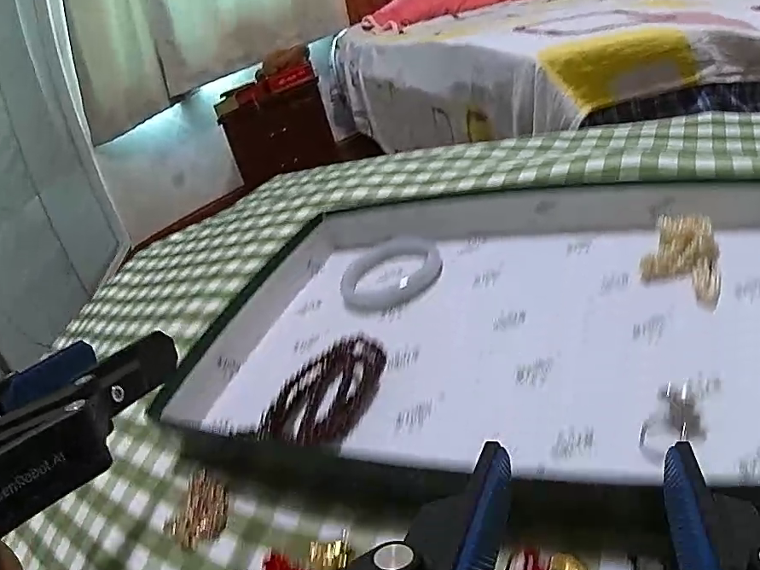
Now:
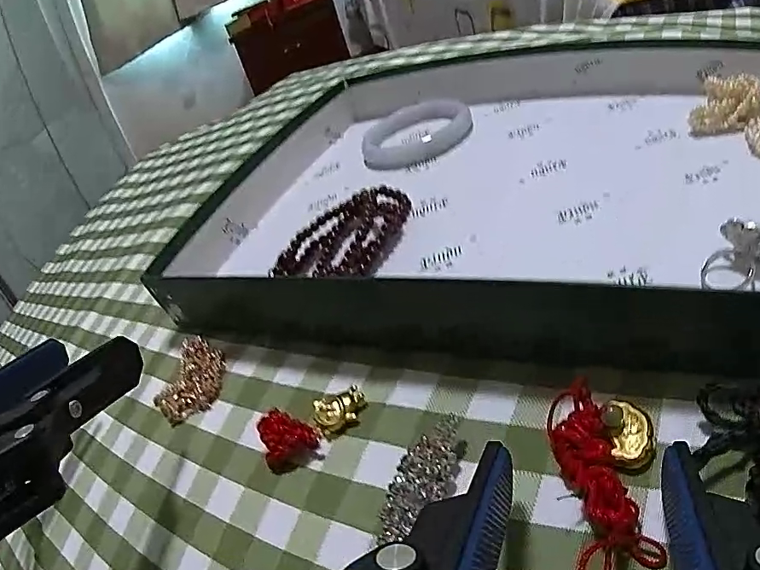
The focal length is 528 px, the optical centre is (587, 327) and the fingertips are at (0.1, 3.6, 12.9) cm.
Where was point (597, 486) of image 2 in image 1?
out of view
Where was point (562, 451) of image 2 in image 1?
out of view
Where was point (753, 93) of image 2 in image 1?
[701, 234]
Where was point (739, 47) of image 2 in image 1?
[689, 184]
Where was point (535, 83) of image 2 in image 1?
[499, 222]
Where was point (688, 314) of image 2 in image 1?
[624, 482]
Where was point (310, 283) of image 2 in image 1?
[300, 451]
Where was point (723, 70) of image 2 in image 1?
[675, 207]
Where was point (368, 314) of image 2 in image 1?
[352, 468]
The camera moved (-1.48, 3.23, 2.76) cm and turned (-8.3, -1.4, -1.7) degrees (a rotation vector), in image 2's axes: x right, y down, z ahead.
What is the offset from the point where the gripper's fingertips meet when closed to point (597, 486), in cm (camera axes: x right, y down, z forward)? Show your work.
Match in image 1: out of view, so can't triangulate
Depth ≈ 12.7 cm
Right of the camera = (x - centre x) * depth / focal length = (597 - 587) * 12.7 / 528 = 0.2 cm
Down from the camera = (y - centre y) * depth / focal length = (486 - 327) * 12.7 / 528 = 3.8 cm
From the fingertips = (right, down, depth) - fingertips = (0.2, 3.8, 12.7) - (0.1, 3.6, 12.9) = (0.1, 0.2, -0.2) cm
Between the fingers? yes
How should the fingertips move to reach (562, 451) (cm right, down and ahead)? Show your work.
Match in image 1: out of view, so can't triangulate
Depth ≈ 13.8 cm
Right of the camera = (x - centre x) * depth / focal length = (562 - 587) * 13.8 / 528 = -0.7 cm
Down from the camera = (y - centre y) * depth / focal length = (451 - 327) * 13.8 / 528 = 3.2 cm
From the fingertips = (right, down, depth) - fingertips = (-0.7, 3.2, 13.8) - (0.1, 3.6, 12.9) = (-0.8, -0.4, 0.9) cm
Between the fingers? maybe
